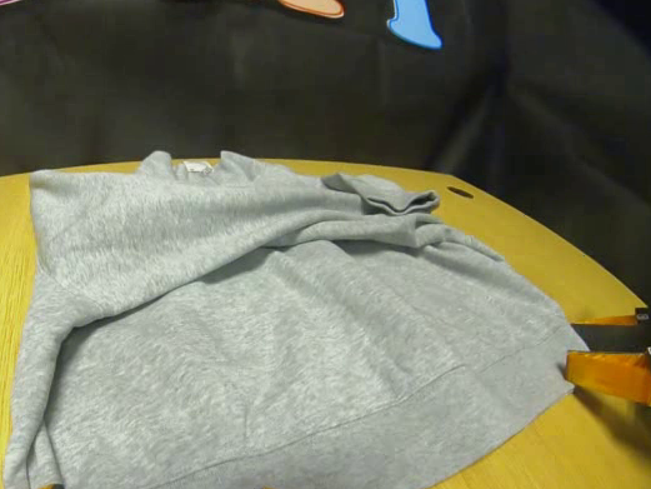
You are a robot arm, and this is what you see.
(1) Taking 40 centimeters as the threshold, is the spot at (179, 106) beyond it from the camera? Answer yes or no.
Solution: Yes.
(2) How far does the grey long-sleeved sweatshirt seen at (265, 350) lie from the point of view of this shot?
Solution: 19.8 centimeters.
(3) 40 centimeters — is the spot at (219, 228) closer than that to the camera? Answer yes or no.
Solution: Yes.
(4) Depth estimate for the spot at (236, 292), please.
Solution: 24.2 centimeters.
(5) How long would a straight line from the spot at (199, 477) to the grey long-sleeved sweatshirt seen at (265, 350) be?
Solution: 8.5 centimeters.
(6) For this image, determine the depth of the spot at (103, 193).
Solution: 25.9 centimeters.
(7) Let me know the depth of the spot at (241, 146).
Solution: 66.0 centimeters.
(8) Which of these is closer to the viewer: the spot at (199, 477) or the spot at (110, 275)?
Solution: The spot at (199, 477).
